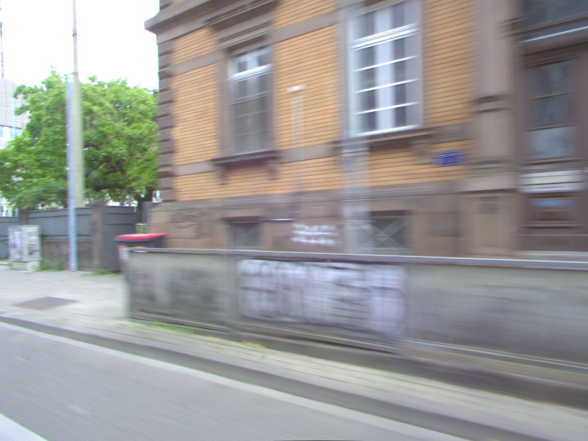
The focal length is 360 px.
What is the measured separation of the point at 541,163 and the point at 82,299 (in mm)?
8459

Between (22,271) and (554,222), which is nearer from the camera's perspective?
(554,222)

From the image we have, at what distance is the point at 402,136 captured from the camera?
583 cm

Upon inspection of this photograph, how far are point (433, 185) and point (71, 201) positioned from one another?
41.5 feet

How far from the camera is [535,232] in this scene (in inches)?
213

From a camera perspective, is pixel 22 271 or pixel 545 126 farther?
pixel 22 271

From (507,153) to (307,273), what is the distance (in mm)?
3649

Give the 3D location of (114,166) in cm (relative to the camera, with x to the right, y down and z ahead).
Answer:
(-1245, -360, 2606)

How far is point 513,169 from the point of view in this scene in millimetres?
5127

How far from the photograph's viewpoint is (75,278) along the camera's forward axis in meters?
9.58

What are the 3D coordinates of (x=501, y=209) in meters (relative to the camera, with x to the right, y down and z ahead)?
(2.87, -0.15, 4.82)

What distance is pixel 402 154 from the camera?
6.02m

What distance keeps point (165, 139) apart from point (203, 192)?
1.79 metres

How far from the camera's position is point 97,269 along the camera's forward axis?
1040 centimetres

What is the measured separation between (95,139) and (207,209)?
47.6 ft

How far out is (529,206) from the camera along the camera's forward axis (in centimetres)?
545

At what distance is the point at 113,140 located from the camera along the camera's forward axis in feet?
67.2

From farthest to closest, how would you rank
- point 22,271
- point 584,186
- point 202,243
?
point 22,271, point 202,243, point 584,186

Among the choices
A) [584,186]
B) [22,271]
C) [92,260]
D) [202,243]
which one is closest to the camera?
[584,186]

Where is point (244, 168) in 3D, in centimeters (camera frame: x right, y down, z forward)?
(-105, -107, 788)

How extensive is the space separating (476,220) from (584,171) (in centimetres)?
185

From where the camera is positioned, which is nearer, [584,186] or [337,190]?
[584,186]

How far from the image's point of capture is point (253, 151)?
26.3 feet
